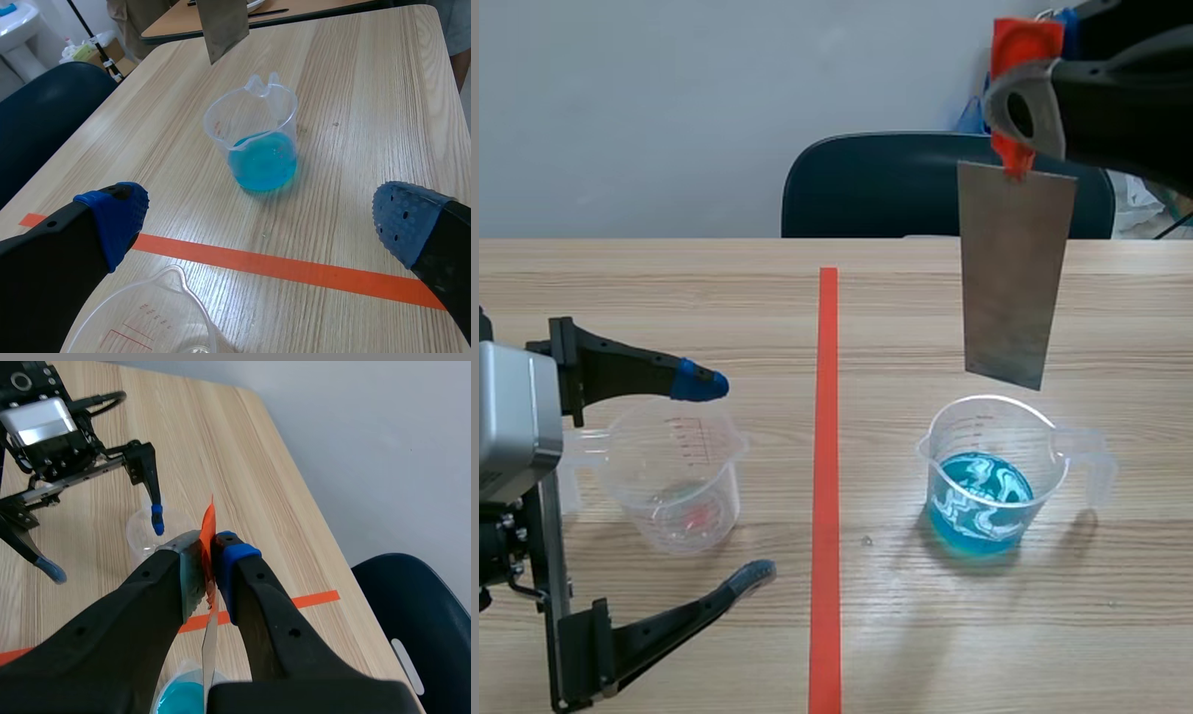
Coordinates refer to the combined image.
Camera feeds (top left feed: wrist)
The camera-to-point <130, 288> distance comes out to 0.182 m.
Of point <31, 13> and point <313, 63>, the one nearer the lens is point <313, 63>.
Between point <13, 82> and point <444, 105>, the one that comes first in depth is point <444, 105>.
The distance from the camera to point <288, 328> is 0.224 m.
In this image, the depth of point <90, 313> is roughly 0.280 m.
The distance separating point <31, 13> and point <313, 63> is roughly 2.212 m.
